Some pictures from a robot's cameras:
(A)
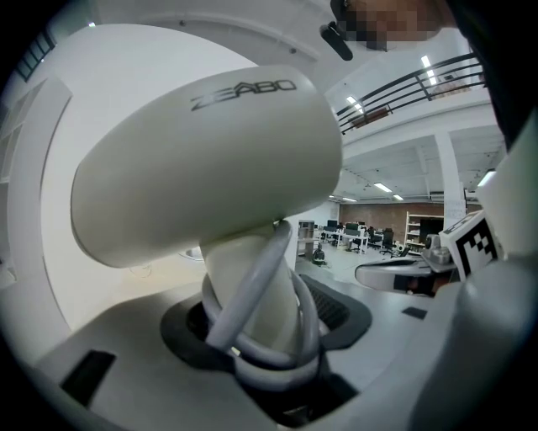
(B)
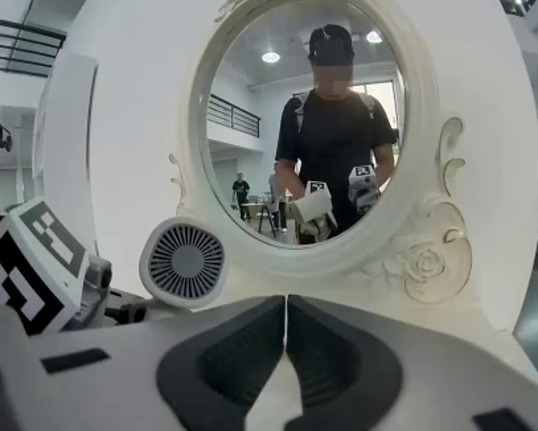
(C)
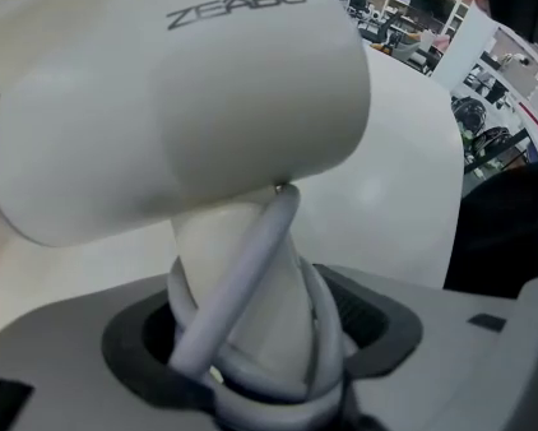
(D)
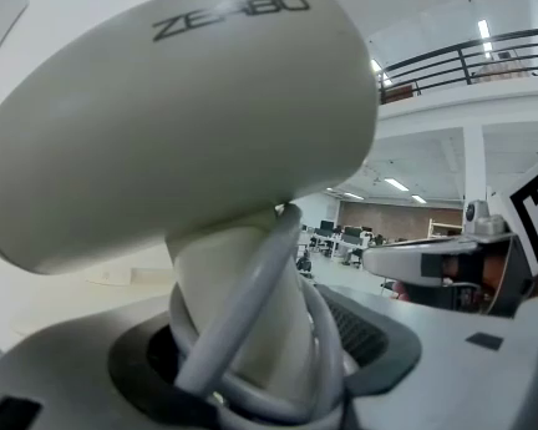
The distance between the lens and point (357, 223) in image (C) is 0.14m.
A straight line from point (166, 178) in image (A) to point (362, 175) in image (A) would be 4.41m long.
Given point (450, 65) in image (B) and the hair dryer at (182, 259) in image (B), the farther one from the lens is point (450, 65) in image (B).
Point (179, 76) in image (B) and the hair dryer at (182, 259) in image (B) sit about 0.52m from each other.
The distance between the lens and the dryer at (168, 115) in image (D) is 0.04m.
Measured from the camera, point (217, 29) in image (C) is 0.03m away.
